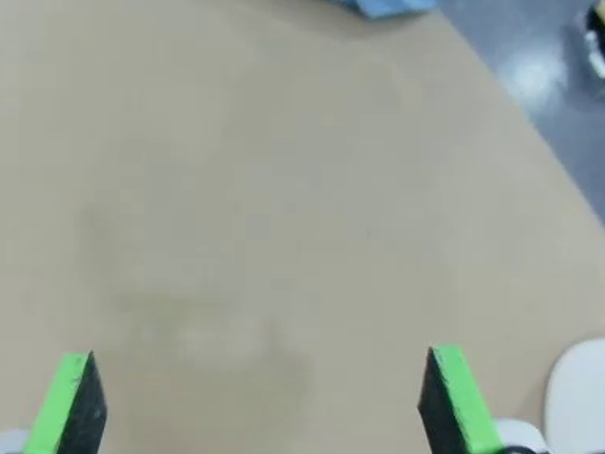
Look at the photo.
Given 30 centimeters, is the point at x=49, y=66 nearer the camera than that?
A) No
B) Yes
A
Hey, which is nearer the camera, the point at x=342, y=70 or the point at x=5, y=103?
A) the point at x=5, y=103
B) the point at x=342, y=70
A
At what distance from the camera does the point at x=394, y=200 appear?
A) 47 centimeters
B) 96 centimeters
A
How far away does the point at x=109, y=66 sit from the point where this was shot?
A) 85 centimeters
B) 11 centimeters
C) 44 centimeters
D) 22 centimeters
C
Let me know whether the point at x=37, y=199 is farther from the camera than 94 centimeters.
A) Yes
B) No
B
